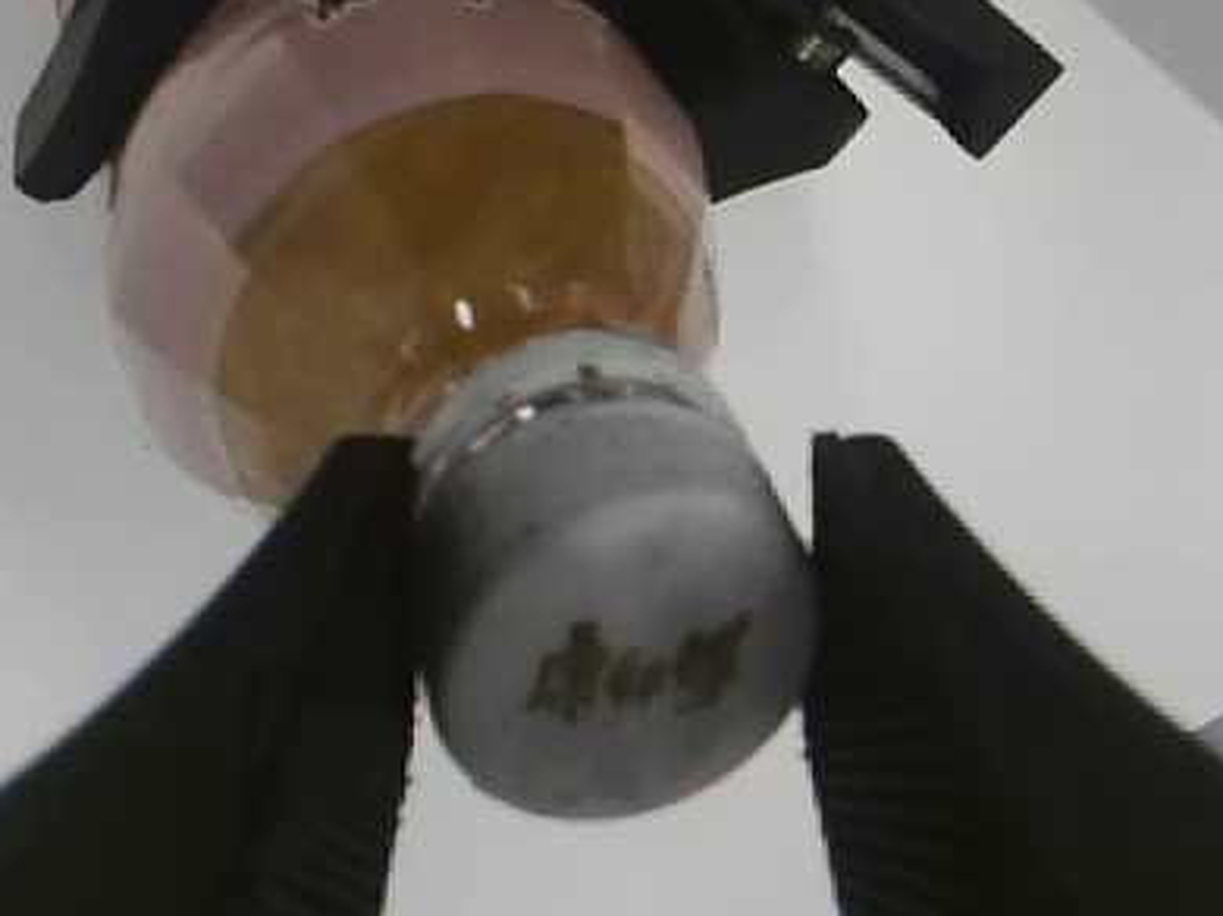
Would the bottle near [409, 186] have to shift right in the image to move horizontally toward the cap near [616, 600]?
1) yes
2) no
1) yes
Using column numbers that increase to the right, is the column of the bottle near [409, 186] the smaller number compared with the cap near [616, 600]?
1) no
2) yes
2) yes
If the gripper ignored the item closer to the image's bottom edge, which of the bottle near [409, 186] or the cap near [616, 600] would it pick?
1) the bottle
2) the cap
1) the bottle
